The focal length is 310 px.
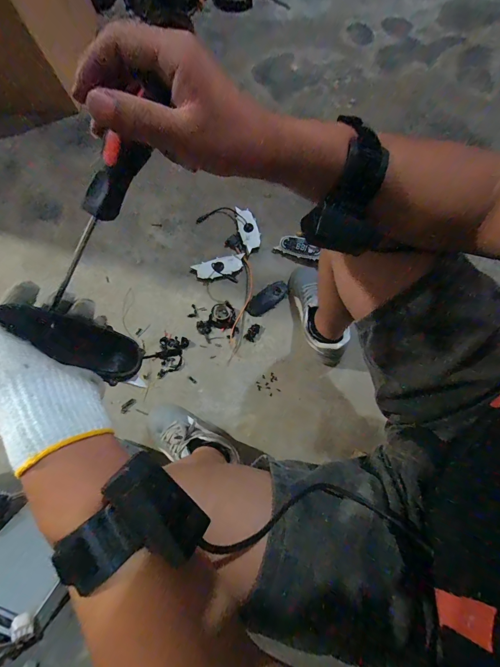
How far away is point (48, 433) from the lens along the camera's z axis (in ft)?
0.686

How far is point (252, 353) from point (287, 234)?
1.149 ft

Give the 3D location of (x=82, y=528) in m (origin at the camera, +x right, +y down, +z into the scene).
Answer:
(-0.107, 0.124, 0.196)

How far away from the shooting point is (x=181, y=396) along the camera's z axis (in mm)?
792

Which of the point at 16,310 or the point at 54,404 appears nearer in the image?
the point at 54,404

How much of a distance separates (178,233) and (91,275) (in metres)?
0.283

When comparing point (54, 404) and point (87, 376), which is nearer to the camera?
point (54, 404)

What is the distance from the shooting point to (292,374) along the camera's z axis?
0.802 m

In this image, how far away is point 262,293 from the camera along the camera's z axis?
2.804 ft

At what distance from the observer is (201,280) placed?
870 mm

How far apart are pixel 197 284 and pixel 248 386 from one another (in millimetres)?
321

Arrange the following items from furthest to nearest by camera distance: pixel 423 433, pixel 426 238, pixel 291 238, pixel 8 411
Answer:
pixel 291 238 > pixel 423 433 > pixel 426 238 > pixel 8 411

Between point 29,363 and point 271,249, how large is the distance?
741mm

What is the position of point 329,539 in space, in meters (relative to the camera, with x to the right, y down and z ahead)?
(0.077, 0.199, 0.296)

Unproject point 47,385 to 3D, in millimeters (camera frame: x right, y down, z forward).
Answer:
(-148, 38, 225)

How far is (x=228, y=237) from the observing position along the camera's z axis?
0.907 meters

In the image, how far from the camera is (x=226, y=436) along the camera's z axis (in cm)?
76.9

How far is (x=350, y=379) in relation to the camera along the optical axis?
31.03 inches

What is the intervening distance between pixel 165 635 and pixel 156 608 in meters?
0.016

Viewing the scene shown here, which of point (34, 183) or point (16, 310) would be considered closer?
point (16, 310)

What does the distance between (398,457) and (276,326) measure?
1.575 ft

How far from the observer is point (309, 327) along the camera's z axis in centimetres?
73.5

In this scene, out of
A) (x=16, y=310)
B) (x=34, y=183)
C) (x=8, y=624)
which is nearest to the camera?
(x=16, y=310)
